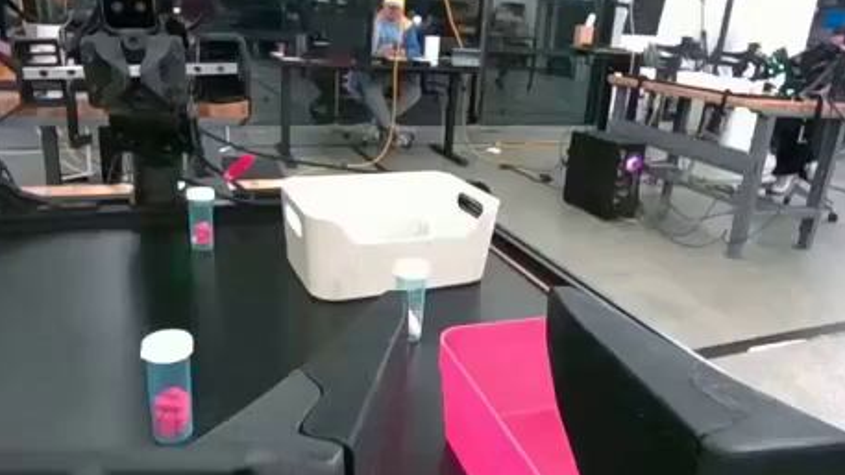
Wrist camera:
Only counting the approach direction, the bright red plastic bin at column 503, row 426 is forward of the fingertip plane by 5 in.
The white cap at column 167, row 344 is positioned to the gripper's left.
In the gripper's frame, the white cap at column 167, row 344 sits relative to its pointing line, up or down, at 5 in down.
In this image, the depth of the white cap at column 167, row 344 is roughly 13 in.
Relative to where the gripper currently aims, the bright red plastic bin at column 503, row 426 lies 1 in right and 5 in down.
